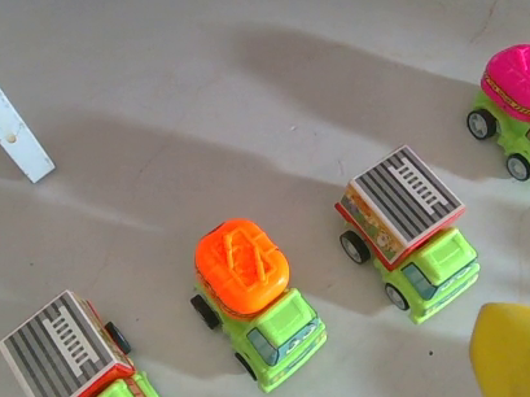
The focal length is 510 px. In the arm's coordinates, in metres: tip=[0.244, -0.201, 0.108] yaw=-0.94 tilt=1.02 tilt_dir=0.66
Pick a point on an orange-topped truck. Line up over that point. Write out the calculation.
Orange-topped truck: at (245, 297)
Going straight down, the gripper lands at: (228, 394)
Gap right in the image ≈ 0.007 m
Gap up in the image ≈ 0.022 m
Image right, in the arm's axes = (cos(yaw), sin(yaw)) = (cos(-0.94), sin(-0.94)) = (0.590, -0.808)
Image up, in the arm's axes = (-sin(yaw), cos(yaw)) = (0.808, 0.590)
Move = gap right × image right + gap up × image up = 0.007 × (0.590, -0.808) + 0.022 × (0.808, 0.590) = (0.022, 0.007) m
Target = tip + move = (0.244, -0.201) + (0.022, 0.007) = (0.266, -0.194) m
Distance to move = √(0.022² + 0.007²) = 0.023 m
Lined up already (within 0.02 m)? 0.023 ≥ 0.02, so no
